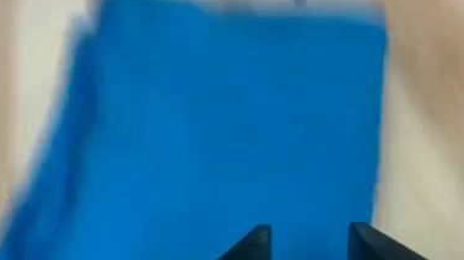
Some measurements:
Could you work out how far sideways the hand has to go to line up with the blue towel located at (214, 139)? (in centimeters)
3cm left
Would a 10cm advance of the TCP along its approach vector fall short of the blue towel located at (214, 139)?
no
